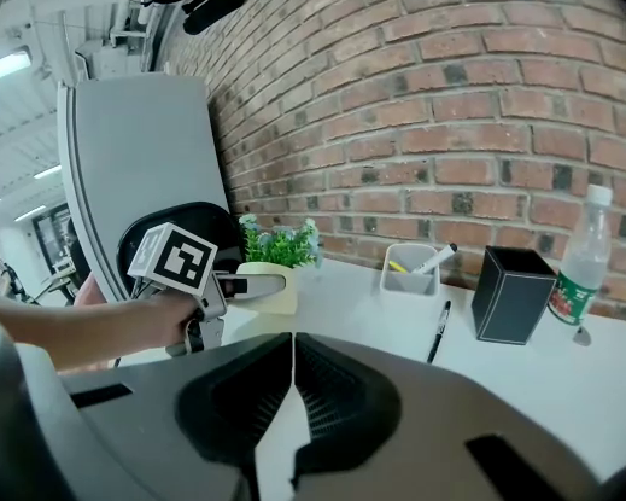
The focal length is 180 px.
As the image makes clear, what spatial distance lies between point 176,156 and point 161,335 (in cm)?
62.6

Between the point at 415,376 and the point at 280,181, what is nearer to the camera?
the point at 415,376

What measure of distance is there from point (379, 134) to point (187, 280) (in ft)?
1.369

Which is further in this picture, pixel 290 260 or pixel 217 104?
pixel 217 104

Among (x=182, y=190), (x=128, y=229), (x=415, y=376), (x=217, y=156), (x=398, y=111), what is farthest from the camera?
(x=217, y=156)

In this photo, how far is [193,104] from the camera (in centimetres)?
49.3

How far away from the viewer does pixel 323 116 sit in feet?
1.249

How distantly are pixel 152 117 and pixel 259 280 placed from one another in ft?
2.303

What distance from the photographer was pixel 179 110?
0.459 metres

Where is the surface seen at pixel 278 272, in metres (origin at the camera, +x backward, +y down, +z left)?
(-0.277, 0.034, 0.054)

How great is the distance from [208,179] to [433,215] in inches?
28.72

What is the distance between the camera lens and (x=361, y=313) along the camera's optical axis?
0.323 m

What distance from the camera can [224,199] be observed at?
674 mm

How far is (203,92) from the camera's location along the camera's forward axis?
1.661 feet

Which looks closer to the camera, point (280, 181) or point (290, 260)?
point (290, 260)

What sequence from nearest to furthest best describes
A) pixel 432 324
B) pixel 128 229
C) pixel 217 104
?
pixel 432 324 → pixel 128 229 → pixel 217 104

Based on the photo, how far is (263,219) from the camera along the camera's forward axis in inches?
27.32

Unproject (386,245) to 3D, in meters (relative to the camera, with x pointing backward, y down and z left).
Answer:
(-0.420, -0.011, -0.175)

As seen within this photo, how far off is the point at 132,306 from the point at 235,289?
0.420ft

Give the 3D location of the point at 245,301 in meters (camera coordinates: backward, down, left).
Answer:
(-0.251, 0.075, 0.098)

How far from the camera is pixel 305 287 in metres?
0.427

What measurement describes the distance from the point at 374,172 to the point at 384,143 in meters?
0.064

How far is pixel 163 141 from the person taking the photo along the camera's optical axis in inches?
17.56
